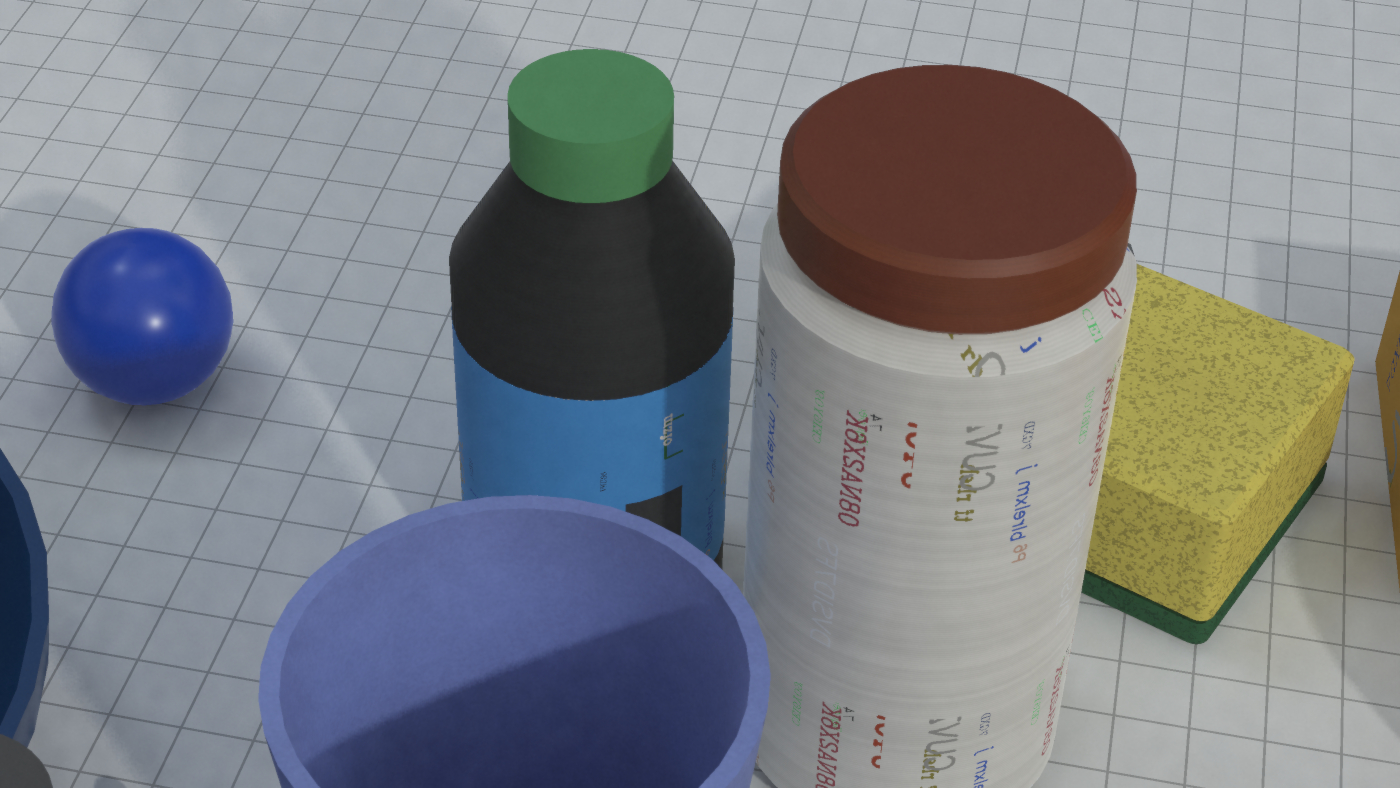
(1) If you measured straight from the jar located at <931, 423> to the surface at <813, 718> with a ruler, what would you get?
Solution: 8.0 cm.
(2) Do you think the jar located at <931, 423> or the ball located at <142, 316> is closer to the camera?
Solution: The jar.
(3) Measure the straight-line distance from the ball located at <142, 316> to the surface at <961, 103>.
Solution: 20.7 cm.
